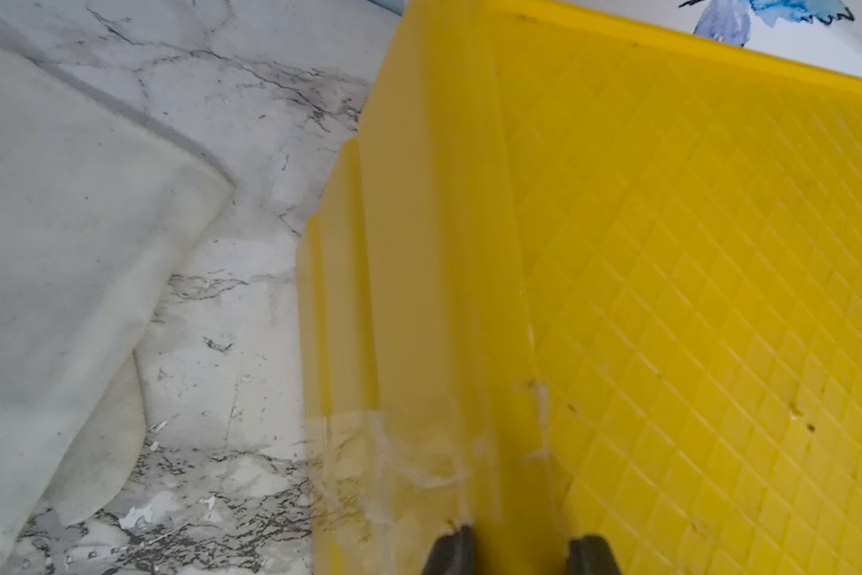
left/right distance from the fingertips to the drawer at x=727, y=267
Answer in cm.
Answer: The lateral offset of the drawer at x=727, y=267 from the gripper fingertips is 5.5 centimeters to the right.
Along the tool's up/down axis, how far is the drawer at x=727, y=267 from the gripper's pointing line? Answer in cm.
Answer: The TCP, moving up or down in the tool frame to center on the drawer at x=727, y=267, needs to go 2.6 centimeters up.
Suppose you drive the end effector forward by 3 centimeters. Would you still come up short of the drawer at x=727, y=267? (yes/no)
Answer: Yes
